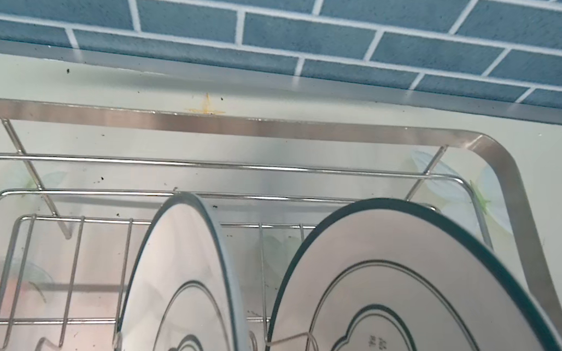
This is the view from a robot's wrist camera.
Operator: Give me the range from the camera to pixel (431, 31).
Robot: ~35.4 centimetres.
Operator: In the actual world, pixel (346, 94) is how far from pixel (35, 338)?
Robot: ~32.8 centimetres.
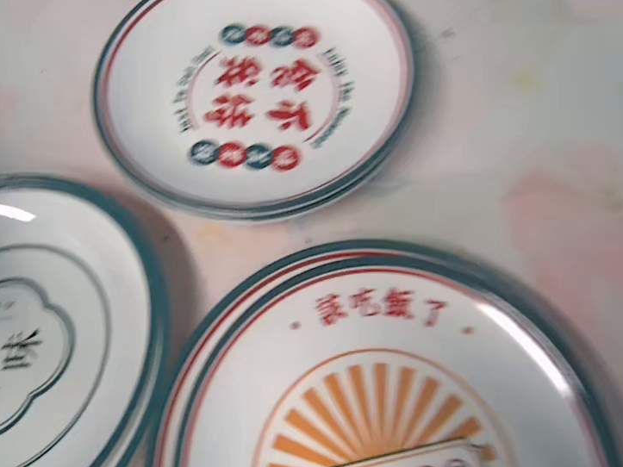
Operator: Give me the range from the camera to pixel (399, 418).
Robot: ~27.2 centimetres.
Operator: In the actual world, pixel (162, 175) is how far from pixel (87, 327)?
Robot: ~9.2 centimetres.
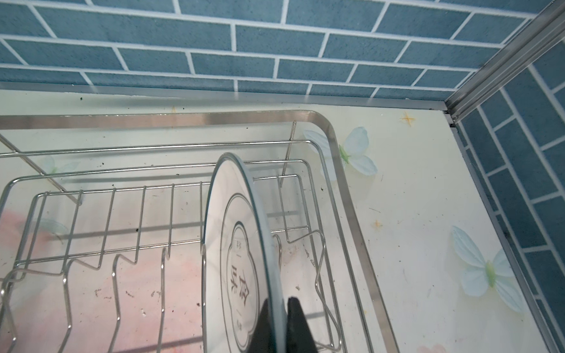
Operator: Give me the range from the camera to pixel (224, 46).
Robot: ~30.2 centimetres.
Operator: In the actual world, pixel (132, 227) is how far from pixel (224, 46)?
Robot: ~24.6 centimetres.
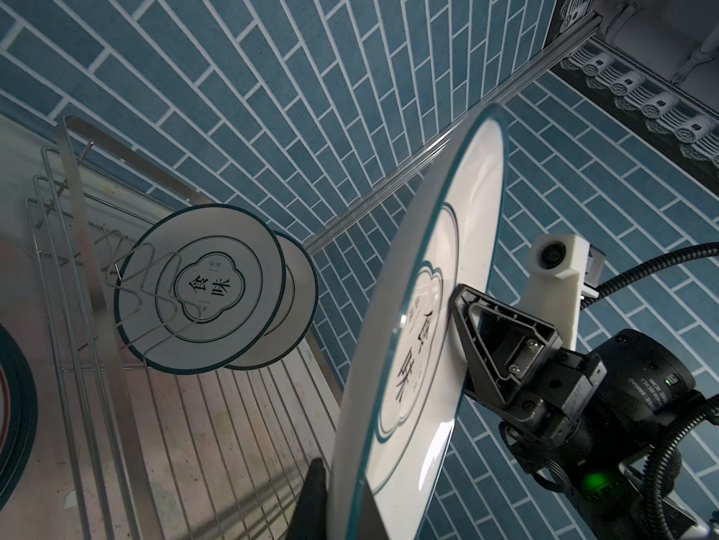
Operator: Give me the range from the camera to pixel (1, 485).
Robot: ~14.5 centimetres.
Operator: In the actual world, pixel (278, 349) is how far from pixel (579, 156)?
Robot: ~76.9 centimetres.
